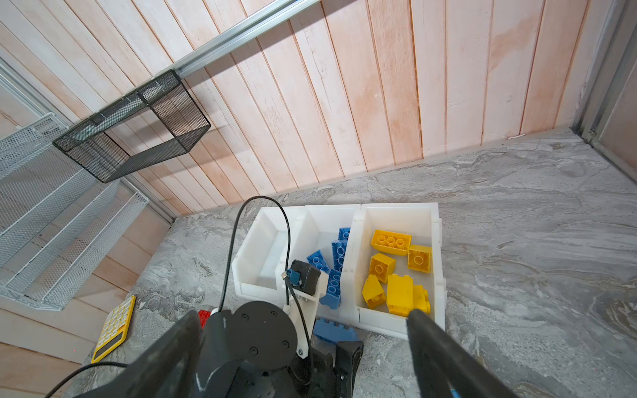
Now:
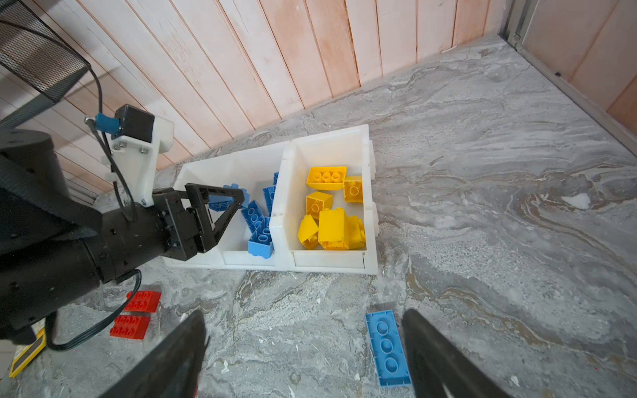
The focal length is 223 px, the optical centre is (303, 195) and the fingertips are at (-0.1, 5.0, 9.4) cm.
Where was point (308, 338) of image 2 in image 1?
[366, 397]
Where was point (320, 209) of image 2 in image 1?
[385, 271]
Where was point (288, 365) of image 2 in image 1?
out of view
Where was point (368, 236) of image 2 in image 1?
[438, 310]
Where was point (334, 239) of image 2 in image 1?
[403, 305]
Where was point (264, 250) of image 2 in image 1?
[333, 301]
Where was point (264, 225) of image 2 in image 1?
[330, 277]
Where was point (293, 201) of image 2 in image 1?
[361, 260]
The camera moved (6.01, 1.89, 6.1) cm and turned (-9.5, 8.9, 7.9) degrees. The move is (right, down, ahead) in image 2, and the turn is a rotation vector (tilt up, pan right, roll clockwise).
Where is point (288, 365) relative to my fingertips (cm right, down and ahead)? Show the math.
In image 1: out of view, so can't triangulate
Estimated depth ≈ 27.6 cm
Right of the camera ≈ -1.8 cm
Down from the camera ≈ 19.8 cm
From the fingertips = (right, down, depth) − fingertips = (-1.8, 19.8, 27.6) − (-0.1, 5.0, 9.4) = (-1.7, 14.8, 18.2) cm
Would the fingertips close on that exact spot? no
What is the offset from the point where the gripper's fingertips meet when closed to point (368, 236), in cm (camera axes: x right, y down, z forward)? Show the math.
In image 1: (438, 310)
Lens distortion: small
Corrected for the turn = (438, 310) rotated by (9.5, -8.9, -7.9) degrees = (398, 245)
Disparity in x = 398 − 368 = 30 px
Pixels from centre = 398 − 303 = 95 px
Depth = (focal length × move right − pixels from centre × move ahead) ÷ disparity = (223 × 6.01 − 95 × 6.1) ÷ 30 = (1340.23 − 579.5) ÷ 30 = 760.73 ÷ 30 = 25.4 cm
Right of the camera ≈ 7.5 cm
Down from the camera ≈ 4.4 cm
From the fingertips = (right, down, depth) − fingertips = (7.5, 4.4, 25.4) − (-0.1, 5.0, 9.4) = (7.6, -0.6, 16.0) cm
Would the fingertips close on that exact spot? no
